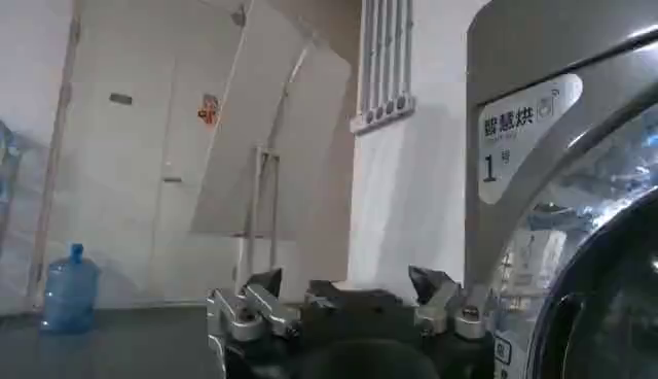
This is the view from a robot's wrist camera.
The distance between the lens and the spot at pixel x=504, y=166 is 0.411 m.
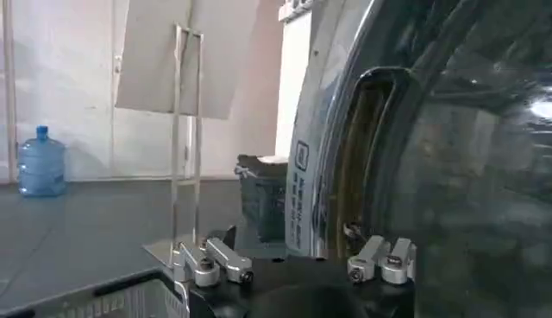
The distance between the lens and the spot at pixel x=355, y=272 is 0.139 m.
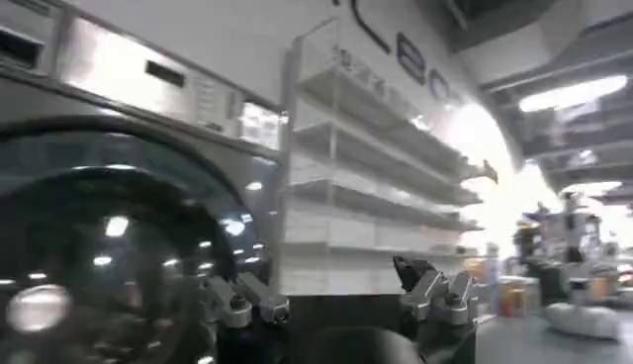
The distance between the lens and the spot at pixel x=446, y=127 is 4.457 m.
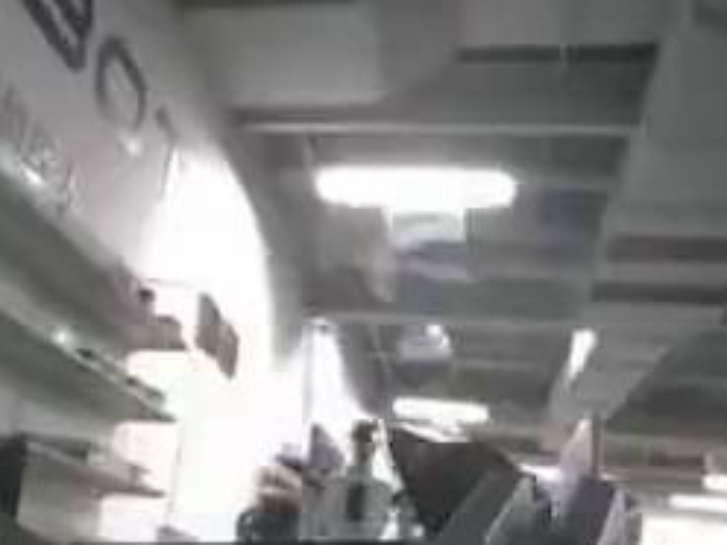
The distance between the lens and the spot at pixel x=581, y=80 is 7.048 m.
